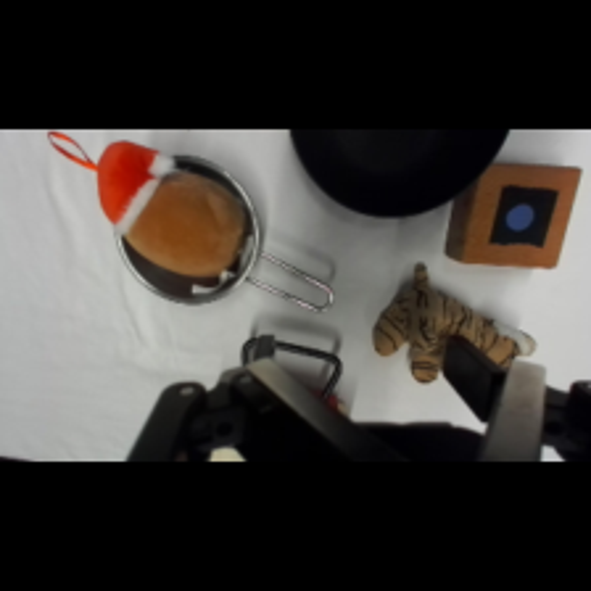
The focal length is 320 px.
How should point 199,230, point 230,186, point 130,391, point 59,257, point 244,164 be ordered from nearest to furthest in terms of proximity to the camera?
point 199,230, point 230,186, point 244,164, point 59,257, point 130,391

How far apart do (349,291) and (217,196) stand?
16.6cm

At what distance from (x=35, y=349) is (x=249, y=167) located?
33.1cm

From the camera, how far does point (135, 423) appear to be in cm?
39.9

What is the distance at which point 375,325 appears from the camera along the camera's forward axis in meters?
0.345

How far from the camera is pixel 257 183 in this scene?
1.051ft

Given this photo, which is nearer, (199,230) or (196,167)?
(199,230)

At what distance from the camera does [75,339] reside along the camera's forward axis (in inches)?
14.69

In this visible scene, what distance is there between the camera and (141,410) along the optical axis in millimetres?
394

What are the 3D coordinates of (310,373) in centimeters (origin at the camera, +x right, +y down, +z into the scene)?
(1.6, 8.6, 37.1)

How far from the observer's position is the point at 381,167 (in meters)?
0.310

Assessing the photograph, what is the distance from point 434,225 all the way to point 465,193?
4.0cm

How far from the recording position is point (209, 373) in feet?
1.238

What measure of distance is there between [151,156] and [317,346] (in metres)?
0.243

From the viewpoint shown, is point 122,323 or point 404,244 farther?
point 122,323

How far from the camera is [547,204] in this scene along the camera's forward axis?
0.915ft

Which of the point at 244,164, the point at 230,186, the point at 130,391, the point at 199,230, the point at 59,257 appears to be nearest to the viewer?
the point at 199,230

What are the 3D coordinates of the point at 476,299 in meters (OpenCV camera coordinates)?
(0.192, 0.000, 0.341)

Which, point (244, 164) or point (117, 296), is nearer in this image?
point (244, 164)

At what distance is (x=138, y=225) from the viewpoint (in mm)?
245

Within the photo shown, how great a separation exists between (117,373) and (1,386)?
151 mm

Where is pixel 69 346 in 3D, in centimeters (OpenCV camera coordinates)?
(-26.7, 5.6, 37.6)

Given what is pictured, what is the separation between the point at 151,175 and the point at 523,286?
1.209 ft
